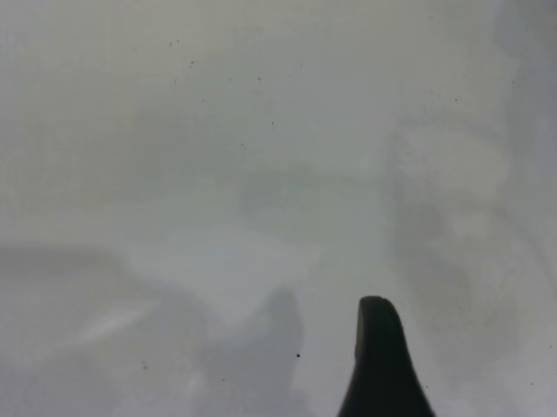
### how about the surface at (246,190), is it farther than 9.6 centimetres from the camera
A) No
B) Yes
B

### Does the surface at (202,160) fall at a range of less than 41 centimetres from the camera?
A) No
B) Yes
B

### What is the distance between the camera and the surface at (431,143)?
A) 12 centimetres
B) 6 centimetres
C) 27 centimetres
C

